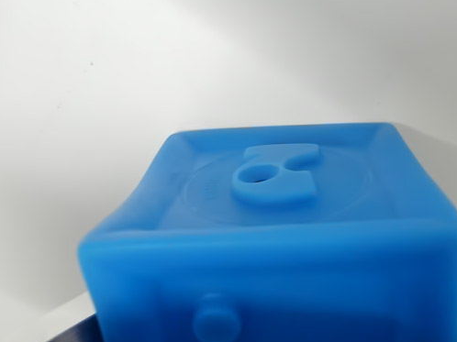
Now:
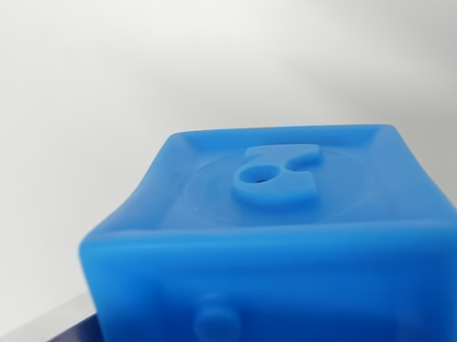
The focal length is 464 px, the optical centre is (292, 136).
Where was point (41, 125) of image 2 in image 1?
out of view
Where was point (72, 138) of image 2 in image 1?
out of view
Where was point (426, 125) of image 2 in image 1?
out of view
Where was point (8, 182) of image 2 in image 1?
out of view
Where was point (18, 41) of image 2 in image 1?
out of view
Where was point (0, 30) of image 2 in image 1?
out of view
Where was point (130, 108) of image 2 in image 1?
out of view
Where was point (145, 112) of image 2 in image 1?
out of view
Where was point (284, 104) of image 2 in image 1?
out of view
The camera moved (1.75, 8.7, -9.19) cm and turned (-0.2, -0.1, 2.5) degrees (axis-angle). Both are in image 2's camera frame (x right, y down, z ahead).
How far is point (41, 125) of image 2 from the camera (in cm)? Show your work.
Same point in image 1: out of view, so can't triangulate
Estimated depth ≈ 22.9 cm
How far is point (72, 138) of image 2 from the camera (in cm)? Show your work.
Same point in image 1: out of view, so can't triangulate
Estimated depth ≈ 23.1 cm
